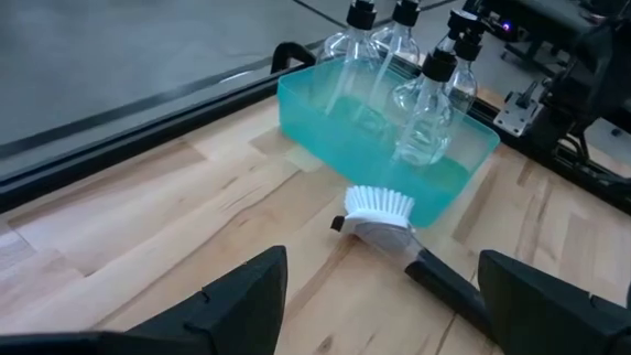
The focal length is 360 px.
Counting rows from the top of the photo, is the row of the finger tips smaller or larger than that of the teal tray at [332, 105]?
Larger.
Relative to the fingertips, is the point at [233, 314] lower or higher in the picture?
Lower.
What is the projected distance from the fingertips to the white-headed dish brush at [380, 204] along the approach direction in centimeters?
25.8cm.
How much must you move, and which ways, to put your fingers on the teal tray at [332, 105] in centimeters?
4.0cm to the left, 1.7cm up, 36.2cm forward.
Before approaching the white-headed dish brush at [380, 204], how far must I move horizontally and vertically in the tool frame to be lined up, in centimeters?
1.6cm to the right, 7.7cm down.
